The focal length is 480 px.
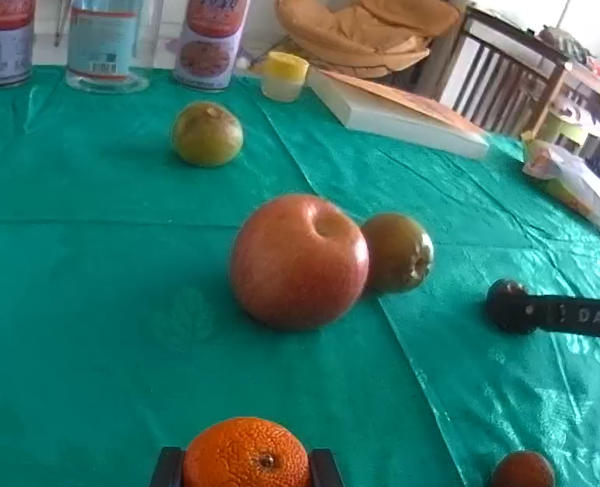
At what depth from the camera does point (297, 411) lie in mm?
204

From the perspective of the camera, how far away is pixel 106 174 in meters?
0.310

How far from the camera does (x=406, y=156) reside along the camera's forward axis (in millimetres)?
502

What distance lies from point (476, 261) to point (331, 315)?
0.619 feet

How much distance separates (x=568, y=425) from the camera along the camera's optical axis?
9.99 inches

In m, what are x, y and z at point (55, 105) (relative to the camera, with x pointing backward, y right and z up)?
(-0.382, -0.212, 0.135)

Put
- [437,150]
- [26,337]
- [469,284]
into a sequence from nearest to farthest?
[26,337] → [469,284] → [437,150]

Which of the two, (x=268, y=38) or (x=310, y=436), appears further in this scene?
(x=268, y=38)

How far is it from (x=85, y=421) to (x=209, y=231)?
0.148 m

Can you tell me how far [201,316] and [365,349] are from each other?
8.7 centimetres

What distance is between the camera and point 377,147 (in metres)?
0.494

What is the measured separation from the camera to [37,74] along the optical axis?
440 mm

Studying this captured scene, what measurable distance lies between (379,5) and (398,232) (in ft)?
7.925

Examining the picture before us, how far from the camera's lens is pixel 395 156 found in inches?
19.41

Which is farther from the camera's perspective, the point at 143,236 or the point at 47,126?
the point at 47,126

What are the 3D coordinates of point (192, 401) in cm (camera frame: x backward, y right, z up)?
(-19.1, -4.5, -6.6)

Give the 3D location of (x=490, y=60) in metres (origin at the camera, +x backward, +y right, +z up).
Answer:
(-2.160, 0.959, 0.948)

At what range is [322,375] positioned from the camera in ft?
0.737

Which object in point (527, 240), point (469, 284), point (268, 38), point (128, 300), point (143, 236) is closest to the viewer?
point (128, 300)

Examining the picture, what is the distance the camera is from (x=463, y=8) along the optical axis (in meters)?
2.218

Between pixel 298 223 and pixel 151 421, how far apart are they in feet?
0.355

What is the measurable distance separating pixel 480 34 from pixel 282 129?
2.299 metres

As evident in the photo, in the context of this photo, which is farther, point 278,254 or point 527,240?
point 527,240
